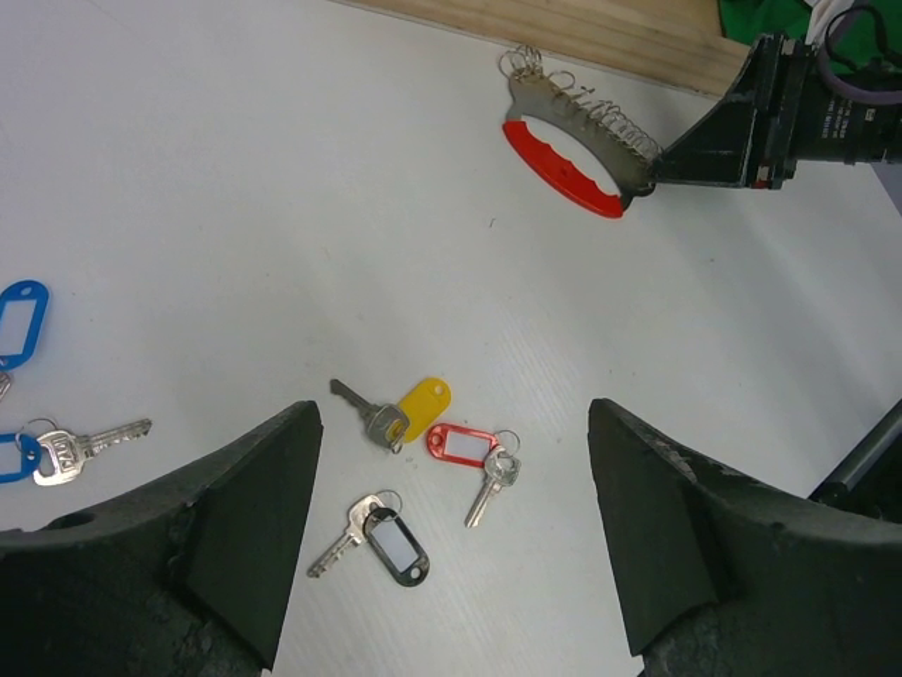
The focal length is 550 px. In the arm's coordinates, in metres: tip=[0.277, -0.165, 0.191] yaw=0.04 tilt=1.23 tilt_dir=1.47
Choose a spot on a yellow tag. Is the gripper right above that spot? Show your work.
Yellow tag: at (427, 401)
Spot straight below the gripper: (338, 467)
Error right in the picture ≈ 0.051 m
Error up in the picture ≈ 0.041 m
Picture right, in the arm's axes = (cos(yaw), sin(yaw)) = (cos(0.04), sin(0.04)) = (0.999, 0.040)
Picture up, in the arm's axes = (-sin(yaw), cos(yaw)) = (-0.040, 0.999)
Move = error right × picture right + error up × picture up = 0.051 × (0.999, 0.040) + 0.041 × (-0.040, 0.999) = (0.049, 0.043) m
Target = tip + move = (0.277, -0.165) + (0.049, 0.043) = (0.326, -0.122) m
Length of the move = √(0.049² + 0.043²) = 0.065 m
Lined up (within 0.02 m)? 0.065 ≥ 0.02, so no
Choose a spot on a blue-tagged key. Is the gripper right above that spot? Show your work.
Blue-tagged key: at (30, 447)
Spot straight below the gripper: (338, 467)
Error right in the picture ≈ -0.144 m
Error up in the picture ≈ 0.004 m
Picture right, in the arm's axes = (cos(yaw), sin(yaw)) = (cos(0.04), sin(0.04)) = (0.999, 0.040)
Picture up, in the arm's axes = (-sin(yaw), cos(yaw)) = (-0.040, 0.999)
Move = error right × picture right + error up × picture up = -0.144 × (0.999, 0.040) + 0.004 × (-0.040, 0.999) = (-0.144, -0.002) m
Target = tip + move = (0.277, -0.165) + (-0.144, -0.002) = (0.133, -0.167) m
Length of the move = √((-0.144)² + (-0.002)²) = 0.144 m
Lined up (within 0.02 m)? 0.144 ≥ 0.02, so no
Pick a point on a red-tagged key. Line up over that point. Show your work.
Red-tagged key: at (461, 444)
Spot straight below the gripper: (338, 467)
Error right in the picture ≈ 0.074 m
Error up in the picture ≈ 0.015 m
Picture right, in the arm's axes = (cos(yaw), sin(yaw)) = (cos(0.04), sin(0.04)) = (0.999, 0.040)
Picture up, in the arm's axes = (-sin(yaw), cos(yaw)) = (-0.040, 0.999)
Move = error right × picture right + error up × picture up = 0.074 × (0.999, 0.040) + 0.015 × (-0.040, 0.999) = (0.073, 0.018) m
Target = tip + move = (0.277, -0.165) + (0.073, 0.018) = (0.350, -0.147) m
Length of the move = √(0.073² + 0.018²) = 0.075 m
Lined up before the move (within 0.02 m)? 0.075 ≥ 0.02, so no
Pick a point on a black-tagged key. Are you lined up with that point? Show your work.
Black-tagged key: at (389, 536)
Spot straight below the gripper: (338, 467)
Error right in the picture ≈ 0.031 m
Error up in the picture ≈ -0.037 m
Picture right, in the arm's axes = (cos(yaw), sin(yaw)) = (cos(0.04), sin(0.04)) = (0.999, 0.040)
Picture up, in the arm's axes = (-sin(yaw), cos(yaw)) = (-0.040, 0.999)
Move = error right × picture right + error up × picture up = 0.031 × (0.999, 0.040) + (-0.037) × (-0.040, 0.999) = (0.032, -0.036) m
Target = tip + move = (0.277, -0.165) + (0.032, -0.036) = (0.309, -0.201) m
Length of the move = √(0.032² + (-0.036)²) = 0.048 m
Lined up (within 0.02 m)? 0.048 ≥ 0.02, so no
